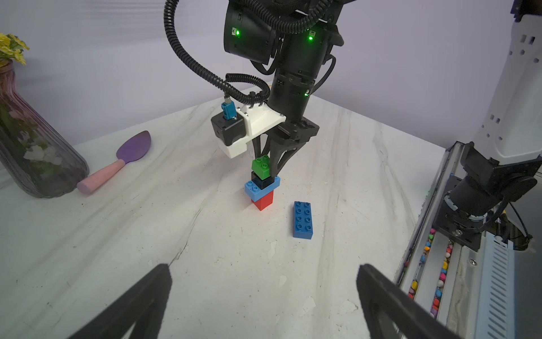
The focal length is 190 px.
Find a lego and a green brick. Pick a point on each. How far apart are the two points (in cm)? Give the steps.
Lego: at (302, 207), depth ≈ 37.7 cm
Green brick: at (262, 163), depth ≈ 32.4 cm
Gap in the image plane ≈ 11.2 cm
Depth gap = 37.7 - 32.4 = 5.3 cm
Straight-line distance = √(gap in the image plane² + depth gap²) = √(11.2² + 5.3²) = 12.4 cm
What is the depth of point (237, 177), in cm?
44.8
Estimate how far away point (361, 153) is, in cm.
55.0
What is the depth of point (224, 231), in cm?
34.9
